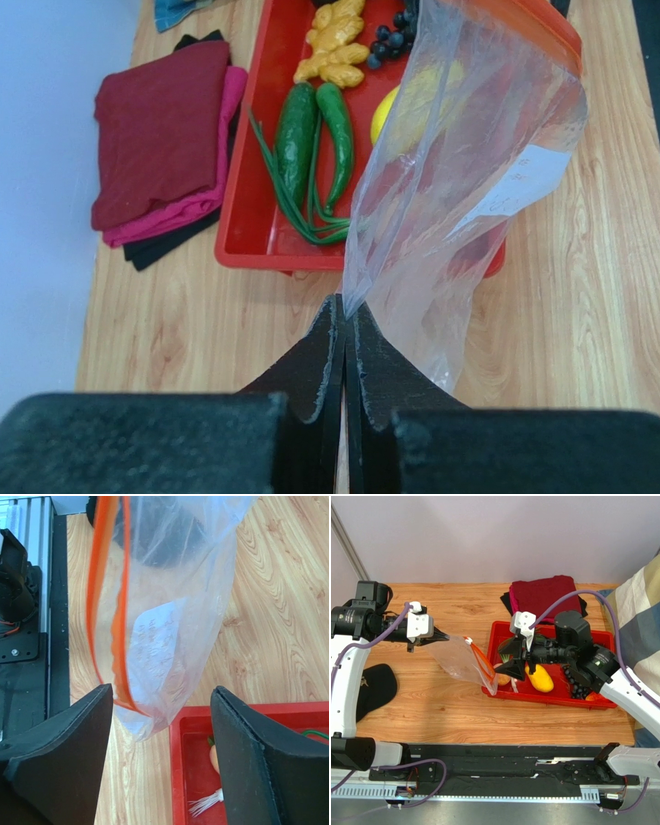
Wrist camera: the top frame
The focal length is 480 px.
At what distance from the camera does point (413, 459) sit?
3.2cm

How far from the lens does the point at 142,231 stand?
625 mm

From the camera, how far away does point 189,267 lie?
0.62 meters

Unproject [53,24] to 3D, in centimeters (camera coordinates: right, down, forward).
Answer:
(-37.8, -30.6, 66.5)

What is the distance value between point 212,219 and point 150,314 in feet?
0.48

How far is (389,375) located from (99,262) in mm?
683

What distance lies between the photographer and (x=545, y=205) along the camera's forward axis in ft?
1.49

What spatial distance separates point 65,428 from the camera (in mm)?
32

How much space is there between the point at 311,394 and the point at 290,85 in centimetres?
58.0

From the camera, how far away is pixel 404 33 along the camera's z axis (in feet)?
1.76

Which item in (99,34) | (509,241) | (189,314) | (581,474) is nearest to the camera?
(581,474)

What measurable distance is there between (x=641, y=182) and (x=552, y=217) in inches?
3.29

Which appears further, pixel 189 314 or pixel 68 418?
pixel 189 314

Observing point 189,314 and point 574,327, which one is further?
point 189,314

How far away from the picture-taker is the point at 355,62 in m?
0.57

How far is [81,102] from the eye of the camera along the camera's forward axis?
0.69 m

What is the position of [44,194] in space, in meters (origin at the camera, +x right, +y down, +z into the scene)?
(-0.369, -0.068, 0.629)

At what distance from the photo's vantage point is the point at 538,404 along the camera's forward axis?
409mm

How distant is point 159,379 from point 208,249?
0.17m

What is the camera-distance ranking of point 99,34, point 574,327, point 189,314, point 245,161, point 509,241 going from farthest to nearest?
1. point 99,34
2. point 189,314
3. point 245,161
4. point 509,241
5. point 574,327

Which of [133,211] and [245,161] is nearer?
[245,161]

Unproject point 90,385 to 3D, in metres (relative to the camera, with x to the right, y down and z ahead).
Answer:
(-0.313, 0.180, 0.628)

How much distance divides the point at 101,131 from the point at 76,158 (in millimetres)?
58
